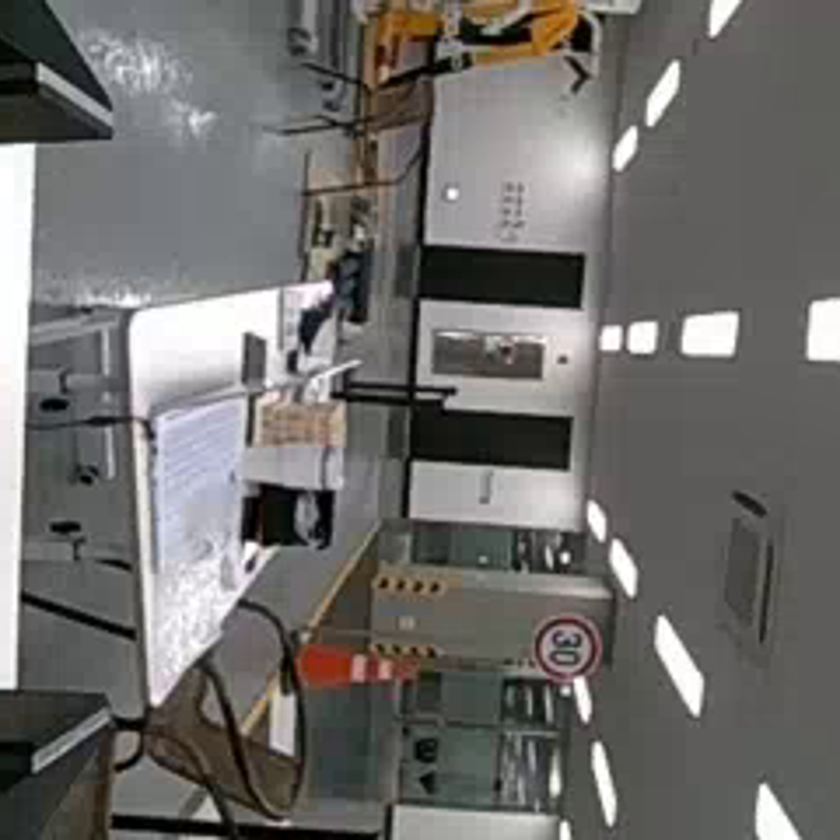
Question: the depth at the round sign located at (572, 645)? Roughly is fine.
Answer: 491 cm

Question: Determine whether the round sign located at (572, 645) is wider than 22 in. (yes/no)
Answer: No

